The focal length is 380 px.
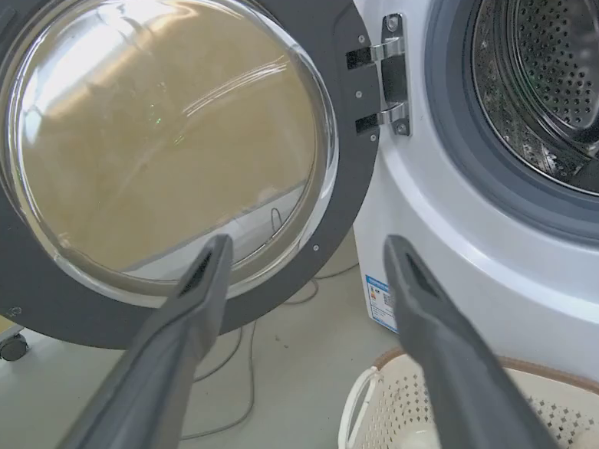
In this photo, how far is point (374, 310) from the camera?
2.333ft

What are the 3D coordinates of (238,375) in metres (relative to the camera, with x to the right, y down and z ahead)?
(-0.118, 0.295, 0.727)

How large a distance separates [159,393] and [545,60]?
2.684 feet

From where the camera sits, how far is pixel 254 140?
1.212 feet

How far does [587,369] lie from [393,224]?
0.943ft

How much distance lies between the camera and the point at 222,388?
0.709 m

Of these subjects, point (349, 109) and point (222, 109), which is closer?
point (222, 109)

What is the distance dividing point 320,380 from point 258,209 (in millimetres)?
421

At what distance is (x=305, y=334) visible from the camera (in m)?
0.784

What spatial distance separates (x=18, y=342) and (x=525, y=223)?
1.087m

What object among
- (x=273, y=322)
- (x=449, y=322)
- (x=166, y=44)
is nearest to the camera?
(x=449, y=322)

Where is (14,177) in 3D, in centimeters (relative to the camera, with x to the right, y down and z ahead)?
(-24.0, -4.0, 31.2)

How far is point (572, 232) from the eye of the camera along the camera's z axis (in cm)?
38.2

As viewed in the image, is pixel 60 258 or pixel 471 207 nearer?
pixel 60 258

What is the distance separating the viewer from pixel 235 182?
378 mm

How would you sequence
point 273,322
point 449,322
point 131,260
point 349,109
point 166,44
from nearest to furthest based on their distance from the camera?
point 449,322 < point 166,44 < point 131,260 < point 349,109 < point 273,322

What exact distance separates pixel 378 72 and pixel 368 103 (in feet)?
0.123

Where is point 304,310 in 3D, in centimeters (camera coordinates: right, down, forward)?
(1.2, 19.6, 84.7)

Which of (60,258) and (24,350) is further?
(24,350)

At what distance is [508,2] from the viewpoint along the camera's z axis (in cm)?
66.2

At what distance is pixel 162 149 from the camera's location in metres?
0.345

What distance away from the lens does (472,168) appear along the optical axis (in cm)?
43.6

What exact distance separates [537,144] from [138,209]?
675 mm
